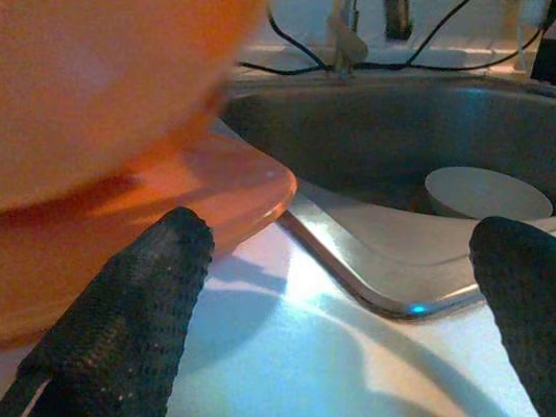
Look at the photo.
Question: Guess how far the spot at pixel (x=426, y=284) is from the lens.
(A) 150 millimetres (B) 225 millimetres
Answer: A

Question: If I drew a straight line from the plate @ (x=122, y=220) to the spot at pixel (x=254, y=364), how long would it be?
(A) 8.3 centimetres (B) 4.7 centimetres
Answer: A

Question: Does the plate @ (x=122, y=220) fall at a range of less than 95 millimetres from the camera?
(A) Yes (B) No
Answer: B

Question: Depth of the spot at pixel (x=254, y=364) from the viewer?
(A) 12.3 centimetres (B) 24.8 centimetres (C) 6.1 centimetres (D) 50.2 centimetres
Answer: A

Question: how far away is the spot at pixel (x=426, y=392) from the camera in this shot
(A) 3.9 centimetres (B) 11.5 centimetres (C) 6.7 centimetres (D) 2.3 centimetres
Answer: B

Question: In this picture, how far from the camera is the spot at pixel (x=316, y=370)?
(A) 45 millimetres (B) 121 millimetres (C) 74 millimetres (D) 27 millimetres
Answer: B

